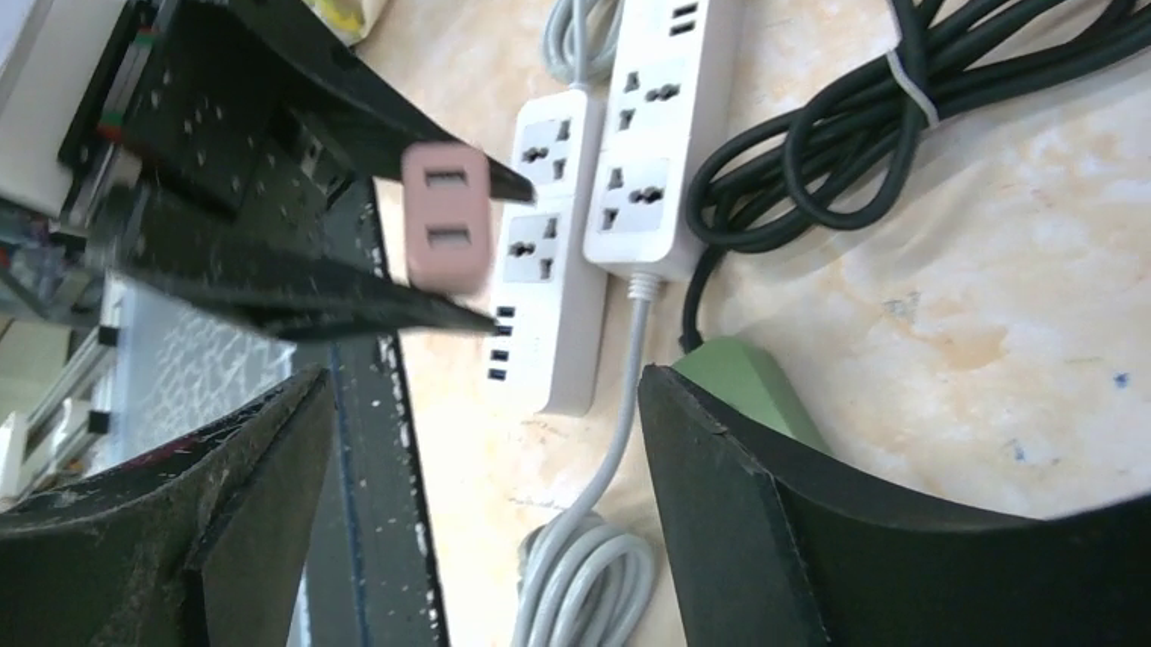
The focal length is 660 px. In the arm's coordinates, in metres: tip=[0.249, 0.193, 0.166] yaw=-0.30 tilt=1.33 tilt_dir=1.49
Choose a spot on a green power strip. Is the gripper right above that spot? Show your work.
Green power strip: pixel (733, 370)
Going straight down, the gripper lands at: (758, 450)
Offset right in the picture ~ 0.006 m, ignoring height (the point only appears left of the landing spot because of the viewpoint)
Offset up in the picture ~ 0.025 m
Picture right, in the arm's axes = (cos(yaw), sin(yaw)) = (cos(-0.30), sin(-0.30)) = (0.955, -0.296)
Picture up, in the arm's axes = (-sin(yaw), cos(yaw)) = (0.296, 0.955)
Move = offset right * picture right + offset up * picture up = 0.006 * (0.955, -0.296) + 0.025 * (0.296, 0.955) = (0.013, 0.022) m
New position = tip + move = (0.249, 0.193) + (0.013, 0.022) = (0.262, 0.215) m
Distance to move = sqrt(0.013**2 + 0.022**2) = 0.026 m
Lined up (within 0.02 m)? 0.026 >= 0.02, so no
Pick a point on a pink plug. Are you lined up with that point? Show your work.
Pink plug: pixel (444, 165)
Going straight down, the gripper lands at: (758, 450)
Offset right in the picture ~ -0.028 m
Offset up in the picture ~ 0.071 m
Picture right, in the arm's axes = (cos(yaw), sin(yaw)) = (cos(-0.30), sin(-0.30)) = (0.955, -0.296)
Picture up, in the arm's axes = (-sin(yaw), cos(yaw)) = (0.296, 0.955)
Move = offset right * picture right + offset up * picture up = -0.028 * (0.955, -0.296) + 0.071 * (0.296, 0.955) = (-0.006, 0.076) m
New position = tip + move = (0.249, 0.193) + (-0.006, 0.076) = (0.243, 0.269) m
Distance to move = sqrt((-0.006)**2 + 0.076**2) = 0.076 m
Lined up (within 0.02 m)? 0.076 >= 0.02, so no
